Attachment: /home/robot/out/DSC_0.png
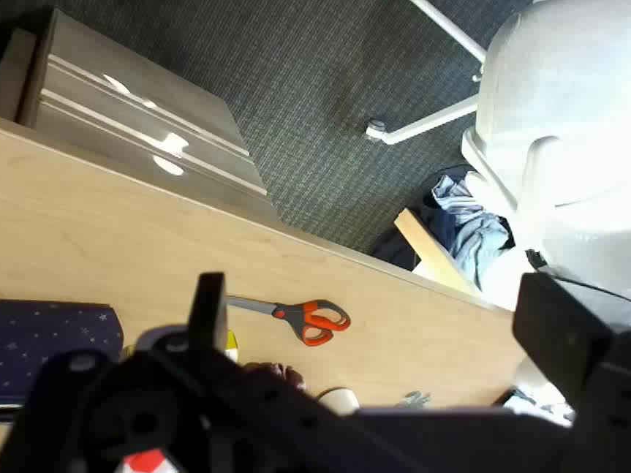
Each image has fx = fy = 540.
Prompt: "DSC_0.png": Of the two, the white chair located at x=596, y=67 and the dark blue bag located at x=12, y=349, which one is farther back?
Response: The white chair

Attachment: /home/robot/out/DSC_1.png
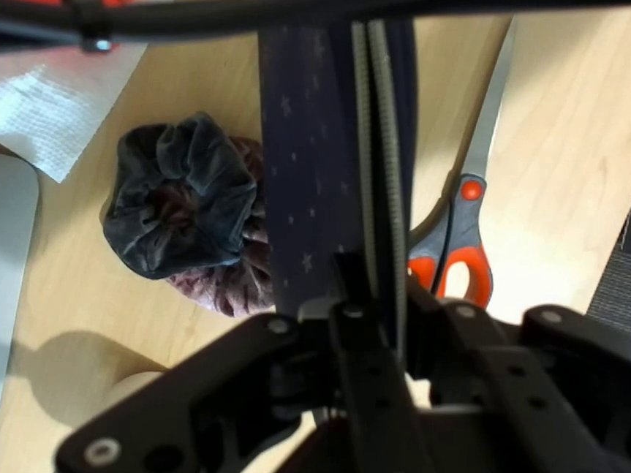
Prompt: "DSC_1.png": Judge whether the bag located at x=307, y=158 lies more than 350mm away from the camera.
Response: No

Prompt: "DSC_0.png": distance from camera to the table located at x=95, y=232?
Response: 537mm

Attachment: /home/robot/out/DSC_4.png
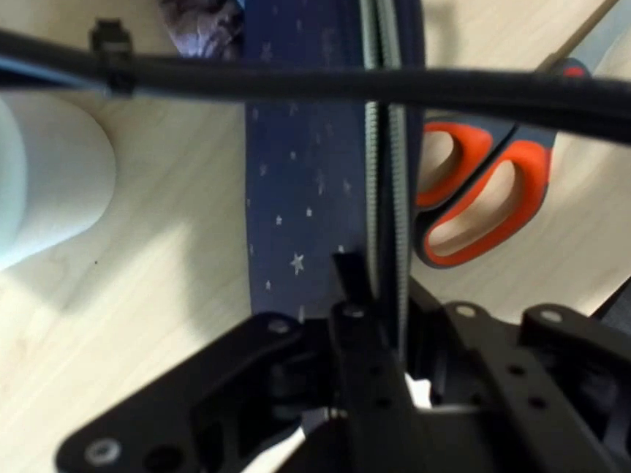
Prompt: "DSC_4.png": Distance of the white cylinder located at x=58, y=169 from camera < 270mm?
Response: Yes

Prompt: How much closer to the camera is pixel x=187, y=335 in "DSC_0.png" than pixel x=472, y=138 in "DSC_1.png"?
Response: 220mm

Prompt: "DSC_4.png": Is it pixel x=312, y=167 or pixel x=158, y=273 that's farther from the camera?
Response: Pixel x=158, y=273

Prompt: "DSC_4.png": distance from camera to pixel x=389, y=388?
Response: 94mm

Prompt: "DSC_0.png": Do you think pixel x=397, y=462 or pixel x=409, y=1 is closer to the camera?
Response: Pixel x=397, y=462

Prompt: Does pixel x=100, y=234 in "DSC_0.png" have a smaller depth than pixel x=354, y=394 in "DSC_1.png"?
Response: No

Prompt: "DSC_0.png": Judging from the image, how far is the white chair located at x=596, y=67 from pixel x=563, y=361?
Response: 1026mm

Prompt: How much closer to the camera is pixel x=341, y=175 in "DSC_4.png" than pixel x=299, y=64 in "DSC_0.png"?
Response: 1192mm

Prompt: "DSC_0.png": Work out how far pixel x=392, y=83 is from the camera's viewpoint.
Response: 1456mm

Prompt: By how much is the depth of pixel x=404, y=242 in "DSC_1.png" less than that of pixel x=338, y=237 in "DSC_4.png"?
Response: 22mm

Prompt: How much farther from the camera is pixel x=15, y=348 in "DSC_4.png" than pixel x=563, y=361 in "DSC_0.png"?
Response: 108mm

